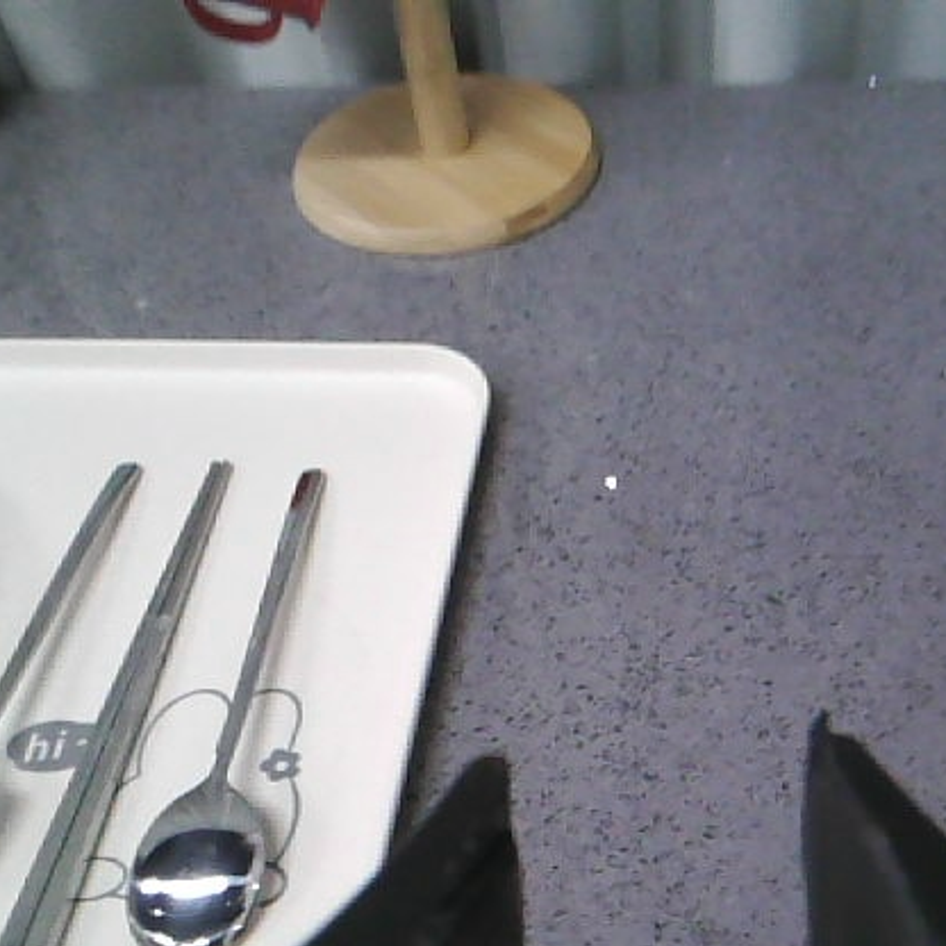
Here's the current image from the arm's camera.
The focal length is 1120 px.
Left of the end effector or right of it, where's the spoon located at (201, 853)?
left
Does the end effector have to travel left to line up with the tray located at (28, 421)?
yes
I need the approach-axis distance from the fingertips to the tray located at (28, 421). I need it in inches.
approximately 13.1 inches
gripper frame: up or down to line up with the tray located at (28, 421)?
down
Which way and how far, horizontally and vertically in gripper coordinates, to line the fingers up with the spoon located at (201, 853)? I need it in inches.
left: 5.0 inches, then down: 4.9 inches
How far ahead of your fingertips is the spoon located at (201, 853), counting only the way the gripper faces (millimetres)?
approximately 161 millimetres
